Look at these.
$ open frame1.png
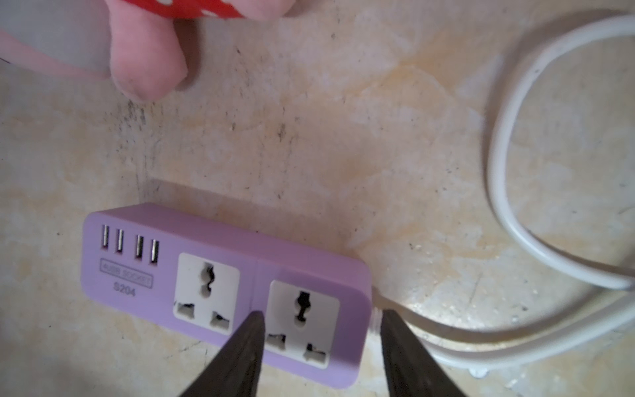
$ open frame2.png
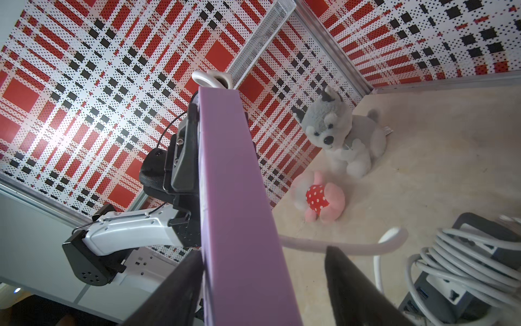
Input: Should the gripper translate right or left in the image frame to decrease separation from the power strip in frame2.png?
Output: right
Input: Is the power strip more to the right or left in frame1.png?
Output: left
